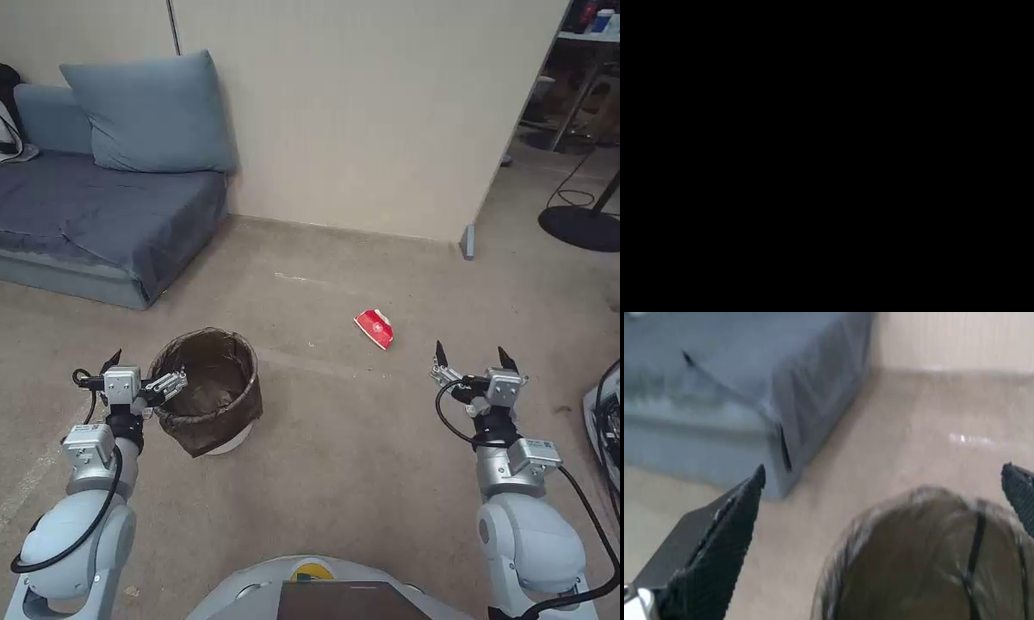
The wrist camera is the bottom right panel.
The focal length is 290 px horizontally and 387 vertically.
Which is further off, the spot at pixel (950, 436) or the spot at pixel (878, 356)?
spot at pixel (878, 356)
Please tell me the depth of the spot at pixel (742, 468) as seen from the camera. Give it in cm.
84.9
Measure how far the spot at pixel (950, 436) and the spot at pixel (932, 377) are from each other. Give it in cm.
38.6
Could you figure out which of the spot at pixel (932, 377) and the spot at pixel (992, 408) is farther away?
spot at pixel (932, 377)
